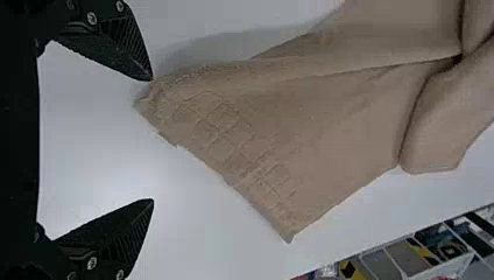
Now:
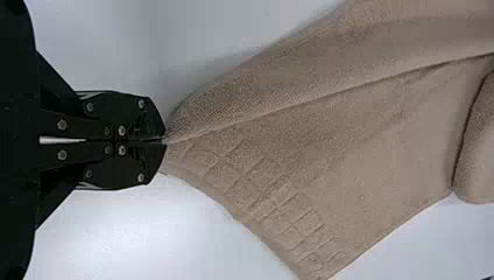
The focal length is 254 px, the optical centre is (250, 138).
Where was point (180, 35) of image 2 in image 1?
[166, 51]
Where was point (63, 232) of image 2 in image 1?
[76, 213]
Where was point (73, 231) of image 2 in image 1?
[85, 211]
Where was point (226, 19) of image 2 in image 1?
[206, 35]
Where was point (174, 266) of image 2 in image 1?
[167, 235]
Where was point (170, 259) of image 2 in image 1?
[164, 229]
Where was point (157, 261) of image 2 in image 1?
[154, 232]
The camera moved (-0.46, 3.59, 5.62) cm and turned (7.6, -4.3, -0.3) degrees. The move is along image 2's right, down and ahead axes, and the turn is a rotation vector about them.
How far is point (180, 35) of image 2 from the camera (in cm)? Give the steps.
Same point in image 1: (166, 51)
Lens distortion: small
Corrected for the turn = (166, 51) rotated by (-7.6, 4.3, 0.3) degrees = (190, 88)
Disparity in y = 88 − 35 = 53 px
Pixels from centre = 88 − 138 = -50 px
Depth = (focal length × move down − pixels from centre × move ahead) ÷ disparity = (254 × 3.59 − (-50) × 5.62) ÷ 53 = (911.86 − (-281)) ÷ 53 = 1192.86 ÷ 53 = 22.5 cm
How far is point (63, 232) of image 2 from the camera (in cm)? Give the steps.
Same point in image 1: (76, 213)
Lens distortion: small
Corrected for the turn = (76, 213) rotated by (-7.6, 4.3, 0.3) degrees = (95, 246)
Disparity in x = 95 − 63 = 32 px
Pixels from centre = 95 − 250 = -155 px
Depth = (focal length × move right − pixels from centre × move ahead) ÷ disparity = (254 × (-0.46) − (-155) × 5.62) ÷ 32 = (-116.84 − (-871.1)) ÷ 32 = 754.26 ÷ 32 = 23.6 cm
